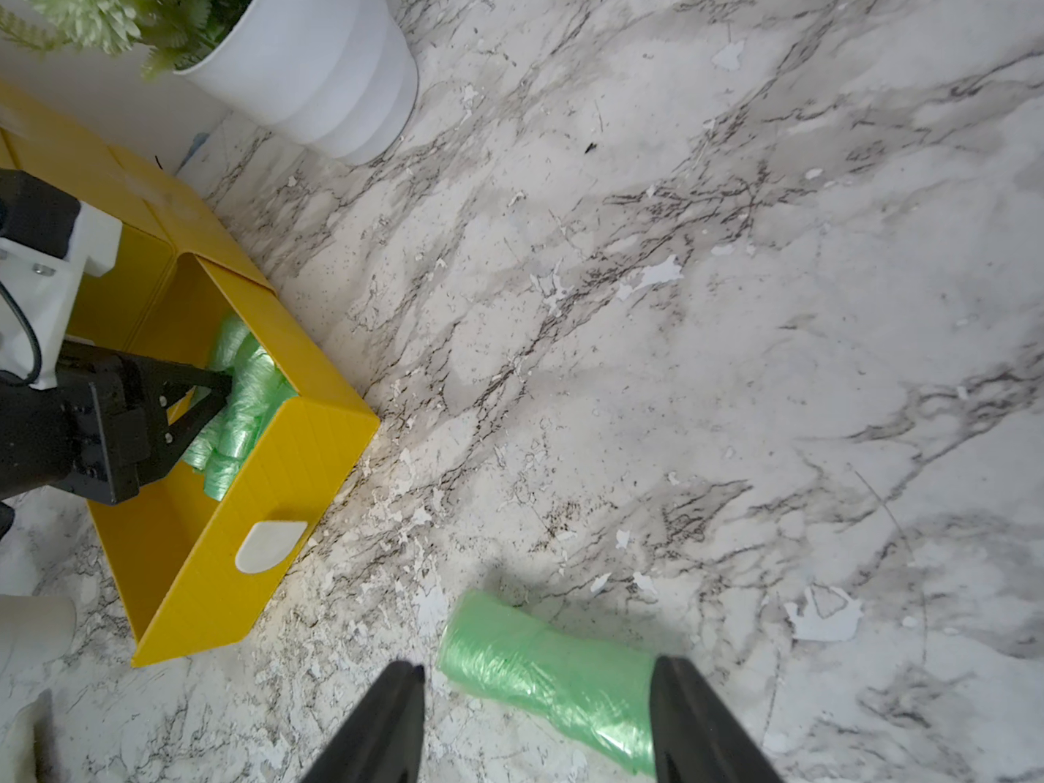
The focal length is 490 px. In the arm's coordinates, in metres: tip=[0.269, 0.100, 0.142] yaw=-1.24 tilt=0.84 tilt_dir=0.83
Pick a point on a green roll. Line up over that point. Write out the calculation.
Green roll: pixel (581, 681)
Where the gripper would land: (677, 612)
Offset right in the picture ≈ -0.032 m
Offset up in the picture ≈ -0.024 m
Picture right, in the arm's axes = (cos(yaw), sin(yaw)) = (cos(-1.24), sin(-1.24)) = (0.325, -0.946)
Picture up, in the arm's axes = (-sin(yaw), cos(yaw)) = (0.946, 0.325)
Move = offset right × picture right + offset up × picture up = -0.032 × (0.325, -0.946) + (-0.024) × (0.946, 0.325) = (-0.033, 0.022) m
Target = tip + move = (0.269, 0.100) + (-0.033, 0.022) = (0.236, 0.122) m
Length of the move = √((-0.033)² + 0.022²) = 0.040 m
Lined up already (within 0.02 m)? 0.040 ≥ 0.02, so no
